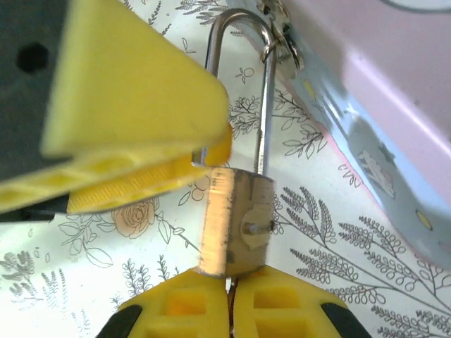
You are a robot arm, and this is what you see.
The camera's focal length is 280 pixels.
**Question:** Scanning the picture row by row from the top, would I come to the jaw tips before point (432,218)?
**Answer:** No.

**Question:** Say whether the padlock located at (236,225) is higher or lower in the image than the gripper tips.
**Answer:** In the image, the padlock located at (236,225) appears higher than the gripper tips.

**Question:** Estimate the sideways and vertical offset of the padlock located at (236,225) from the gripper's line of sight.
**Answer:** Right 1 millimeter; up 31 millimeters.

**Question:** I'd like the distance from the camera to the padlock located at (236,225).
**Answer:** About 67 millimeters.

